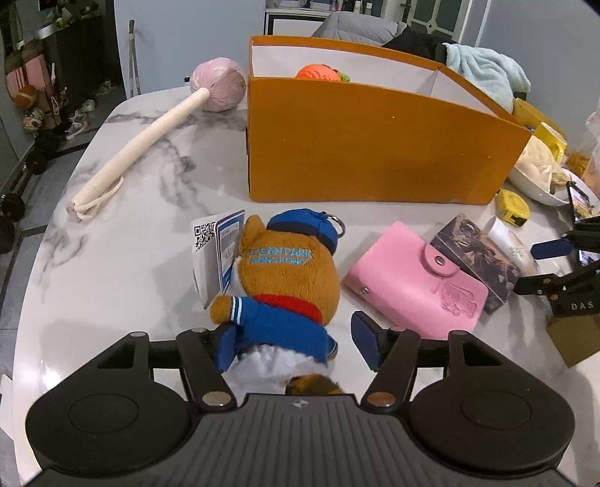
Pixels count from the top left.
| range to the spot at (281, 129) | 19.1 cm |
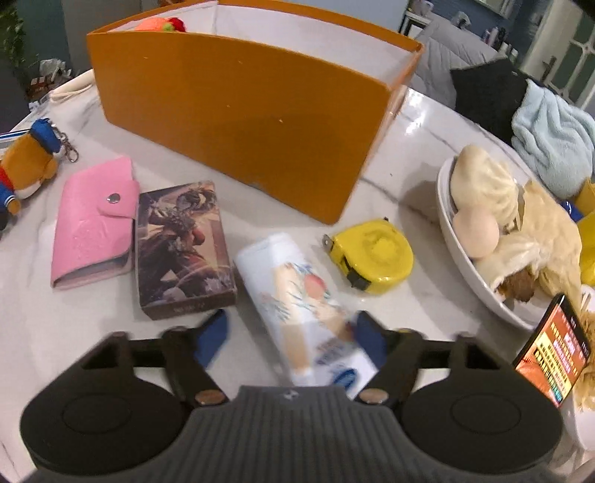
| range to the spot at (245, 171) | 20.7 cm |
